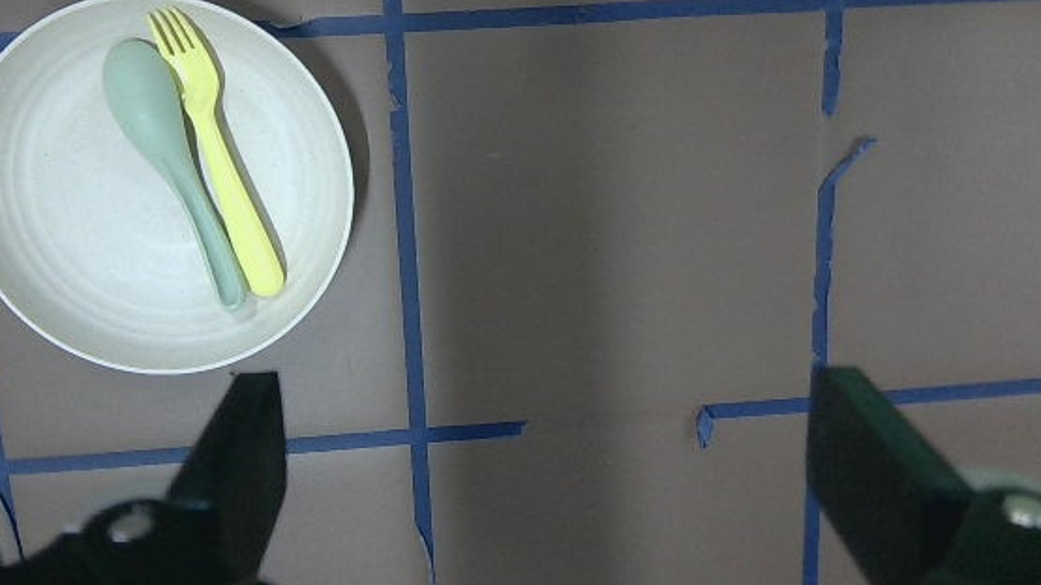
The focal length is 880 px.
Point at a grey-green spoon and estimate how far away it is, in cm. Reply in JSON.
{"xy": [137, 79], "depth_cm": 43.6}
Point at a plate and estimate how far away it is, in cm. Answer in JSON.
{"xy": [79, 237], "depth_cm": 46.5}
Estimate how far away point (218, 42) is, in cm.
44.4
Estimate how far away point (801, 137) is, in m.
0.484
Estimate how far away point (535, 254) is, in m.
0.488
